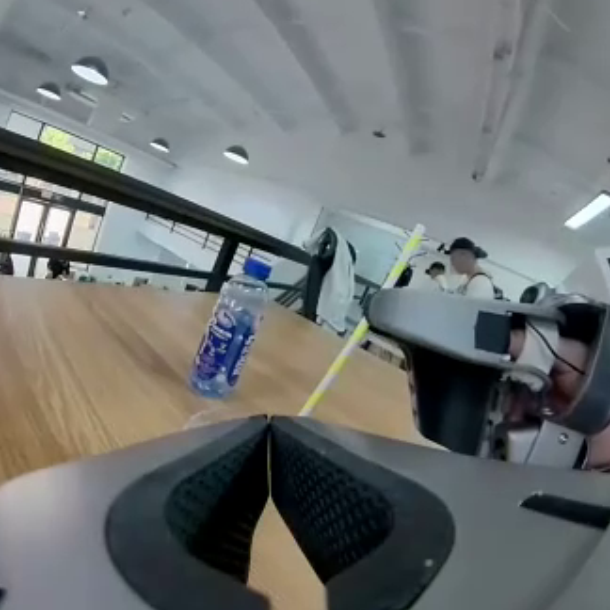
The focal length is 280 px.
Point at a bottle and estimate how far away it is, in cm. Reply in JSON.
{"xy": [236, 317], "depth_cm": 38.1}
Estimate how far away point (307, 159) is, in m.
5.696
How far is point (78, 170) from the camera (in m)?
0.562
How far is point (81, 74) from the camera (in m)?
2.778
